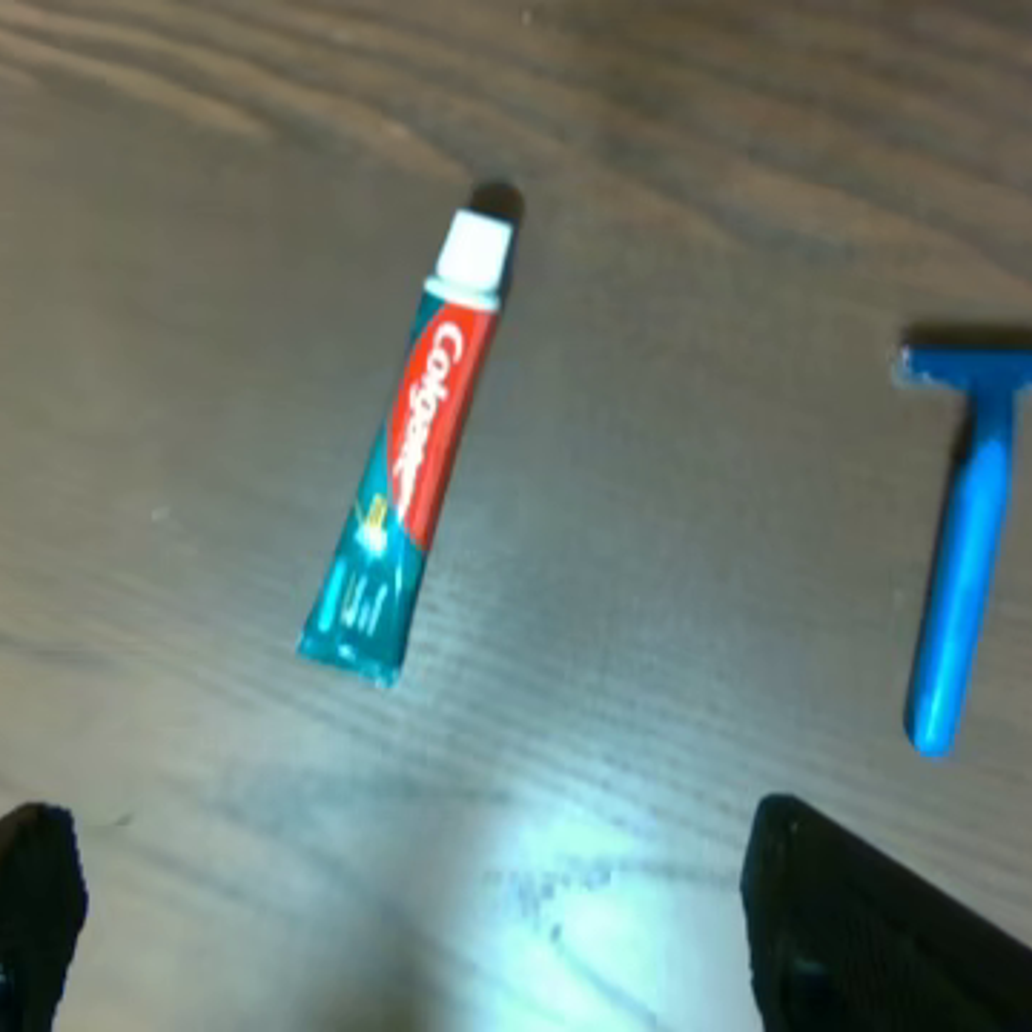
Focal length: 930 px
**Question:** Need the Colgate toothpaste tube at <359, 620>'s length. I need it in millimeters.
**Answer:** 140 mm

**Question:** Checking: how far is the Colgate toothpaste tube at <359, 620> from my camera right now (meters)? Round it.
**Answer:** 0.29 m

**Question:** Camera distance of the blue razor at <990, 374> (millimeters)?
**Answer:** 236 mm

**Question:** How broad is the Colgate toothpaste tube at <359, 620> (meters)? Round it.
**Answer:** 0.02 m

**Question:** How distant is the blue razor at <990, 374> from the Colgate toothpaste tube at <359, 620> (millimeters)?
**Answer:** 184 mm

